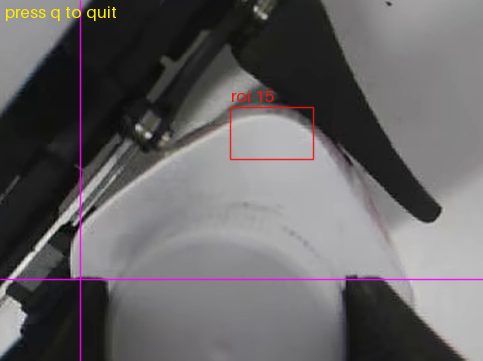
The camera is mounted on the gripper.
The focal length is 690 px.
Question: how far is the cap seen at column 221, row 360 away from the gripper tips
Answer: 17 mm

